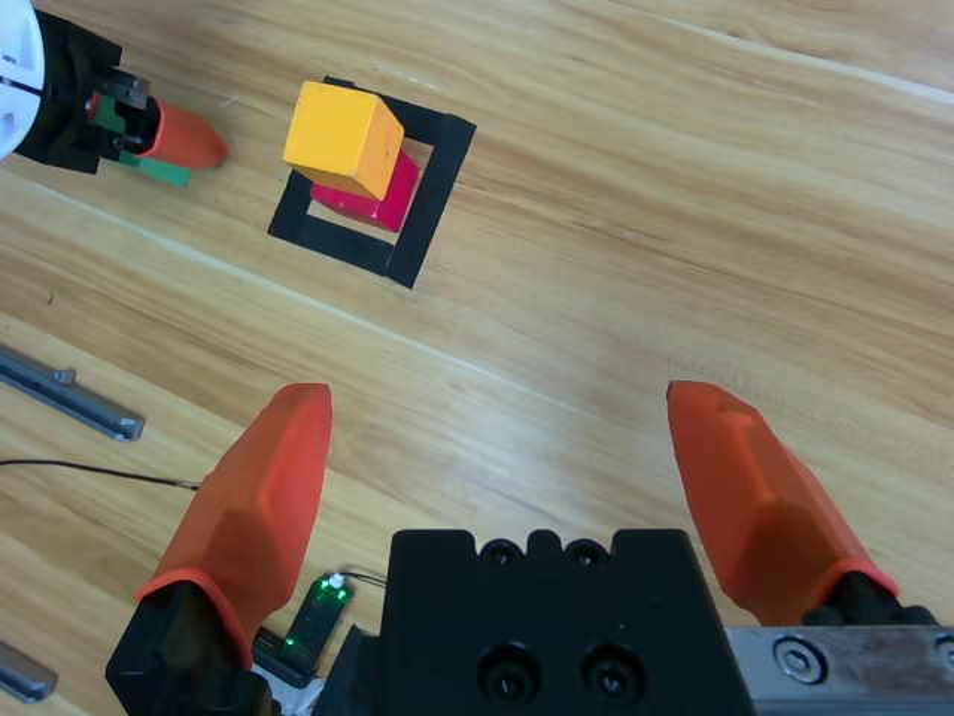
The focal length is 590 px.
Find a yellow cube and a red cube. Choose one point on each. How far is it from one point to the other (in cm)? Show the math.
Yellow cube: at (346, 134), depth ≈ 26.5 cm
Red cube: at (365, 202), depth ≈ 31.0 cm
Difference in the image plane ≈ 1.8 cm
Depth difference = 31.0 - 26.5 = 4.5 cm
Distance = sqrt(difference in the image plane^2 + depth difference^2) = sqrt(1.8^2 + 4.5^2) = 4.8 cm
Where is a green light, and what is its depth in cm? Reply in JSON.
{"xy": [306, 618], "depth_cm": 34.9}
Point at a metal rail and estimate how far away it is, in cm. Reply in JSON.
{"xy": [75, 394], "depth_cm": 37.6}
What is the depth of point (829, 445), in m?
0.304
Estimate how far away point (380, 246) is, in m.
0.350
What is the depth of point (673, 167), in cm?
31.8
